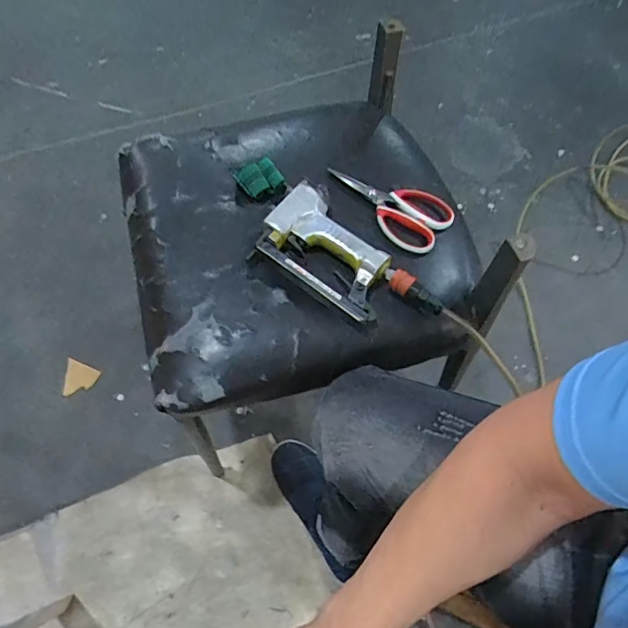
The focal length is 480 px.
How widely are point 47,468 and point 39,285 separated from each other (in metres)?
0.433

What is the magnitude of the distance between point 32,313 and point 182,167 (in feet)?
2.113

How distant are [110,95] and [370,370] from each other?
1.279 m

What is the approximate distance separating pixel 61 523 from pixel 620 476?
0.951 m

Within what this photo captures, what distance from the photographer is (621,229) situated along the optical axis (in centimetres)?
121.2

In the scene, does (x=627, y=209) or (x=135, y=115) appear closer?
(x=627, y=209)

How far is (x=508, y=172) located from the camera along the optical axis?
1.341 m

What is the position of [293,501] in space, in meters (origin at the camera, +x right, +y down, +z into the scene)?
(-0.038, 0.345, 0.891)

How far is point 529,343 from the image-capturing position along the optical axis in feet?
3.566

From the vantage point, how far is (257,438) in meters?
0.983

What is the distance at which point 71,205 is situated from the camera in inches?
49.48

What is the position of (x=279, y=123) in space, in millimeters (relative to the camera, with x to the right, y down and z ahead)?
(-55, -300, 762)

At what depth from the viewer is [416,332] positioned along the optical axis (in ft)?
2.051

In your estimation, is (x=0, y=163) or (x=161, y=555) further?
(x=0, y=163)

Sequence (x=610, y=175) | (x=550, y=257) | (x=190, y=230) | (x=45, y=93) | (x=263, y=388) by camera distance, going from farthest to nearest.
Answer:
(x=45, y=93) → (x=610, y=175) → (x=550, y=257) → (x=190, y=230) → (x=263, y=388)

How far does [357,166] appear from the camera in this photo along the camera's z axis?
2.543 ft

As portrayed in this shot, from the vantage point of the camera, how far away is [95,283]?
1.130 m

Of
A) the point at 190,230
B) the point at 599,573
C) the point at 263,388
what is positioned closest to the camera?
the point at 599,573

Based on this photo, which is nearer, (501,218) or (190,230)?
(190,230)

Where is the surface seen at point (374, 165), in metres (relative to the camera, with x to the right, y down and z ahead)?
(0.096, -0.237, 0.769)

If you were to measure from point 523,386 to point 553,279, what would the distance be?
0.860 feet

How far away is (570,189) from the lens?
3.767 ft

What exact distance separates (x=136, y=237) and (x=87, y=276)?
1.794 ft
